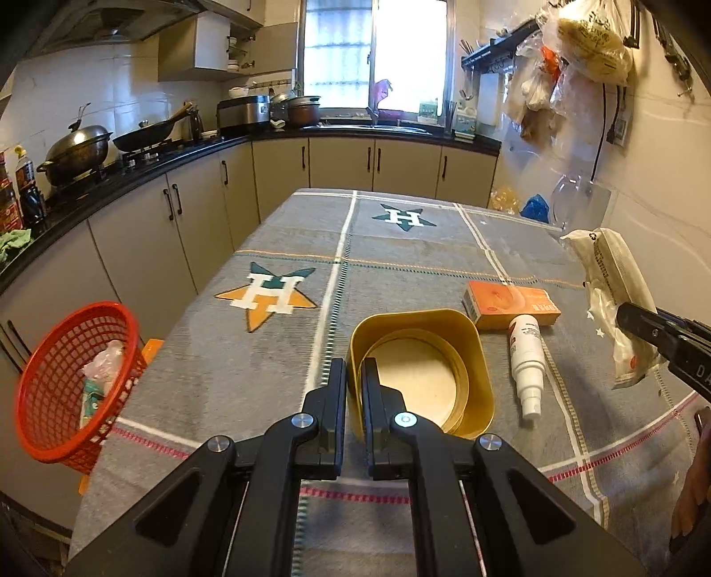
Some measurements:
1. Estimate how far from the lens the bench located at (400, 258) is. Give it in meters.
0.333 meters.
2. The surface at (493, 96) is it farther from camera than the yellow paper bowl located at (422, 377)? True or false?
True.
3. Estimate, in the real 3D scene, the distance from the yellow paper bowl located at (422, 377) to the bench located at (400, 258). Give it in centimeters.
22.3 centimeters.
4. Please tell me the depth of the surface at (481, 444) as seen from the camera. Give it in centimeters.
6.3 centimeters.
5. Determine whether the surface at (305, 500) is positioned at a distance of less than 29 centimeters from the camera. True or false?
True.
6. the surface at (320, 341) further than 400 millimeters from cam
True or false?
False.
